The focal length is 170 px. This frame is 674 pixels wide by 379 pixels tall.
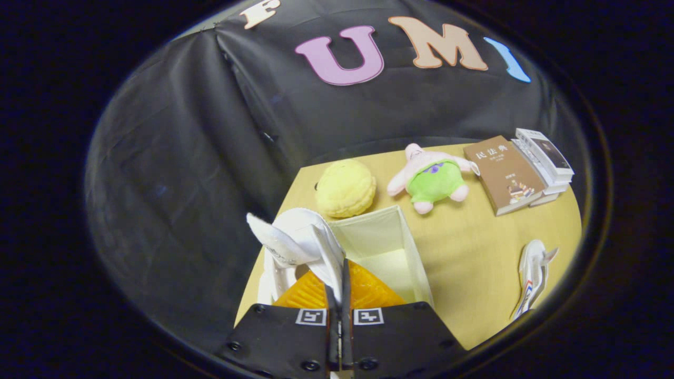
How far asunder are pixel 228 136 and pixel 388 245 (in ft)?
2.472

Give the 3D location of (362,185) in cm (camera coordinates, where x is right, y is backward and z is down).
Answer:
(4.9, -39.6, -2.9)

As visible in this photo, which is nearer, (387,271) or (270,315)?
(270,315)

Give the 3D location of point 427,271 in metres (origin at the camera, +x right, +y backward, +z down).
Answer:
(0.172, -0.282, 0.172)

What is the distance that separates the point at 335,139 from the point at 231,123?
495 millimetres

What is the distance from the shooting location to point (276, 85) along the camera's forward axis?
58.5cm

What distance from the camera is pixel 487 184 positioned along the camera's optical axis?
1.056 feet

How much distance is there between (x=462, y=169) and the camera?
1.187 ft

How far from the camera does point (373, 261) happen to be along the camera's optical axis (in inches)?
12.92

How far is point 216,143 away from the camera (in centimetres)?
54.8

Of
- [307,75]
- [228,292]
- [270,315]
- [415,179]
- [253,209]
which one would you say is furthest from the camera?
[253,209]

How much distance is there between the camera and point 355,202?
385mm

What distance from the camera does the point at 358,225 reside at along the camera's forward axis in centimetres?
25.3

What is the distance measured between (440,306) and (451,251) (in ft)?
0.438

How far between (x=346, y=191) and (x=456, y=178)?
0.251 m

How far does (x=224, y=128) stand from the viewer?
22.07 inches

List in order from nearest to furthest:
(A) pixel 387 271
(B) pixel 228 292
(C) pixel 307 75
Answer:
(A) pixel 387 271 < (B) pixel 228 292 < (C) pixel 307 75

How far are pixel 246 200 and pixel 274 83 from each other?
0.626 m

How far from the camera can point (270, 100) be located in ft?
2.132

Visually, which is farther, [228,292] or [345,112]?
[345,112]

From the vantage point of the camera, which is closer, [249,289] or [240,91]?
[249,289]

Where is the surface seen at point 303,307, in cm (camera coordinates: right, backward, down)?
(-2.1, -7.6, 7.2)

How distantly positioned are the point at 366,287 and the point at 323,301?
3.0 cm
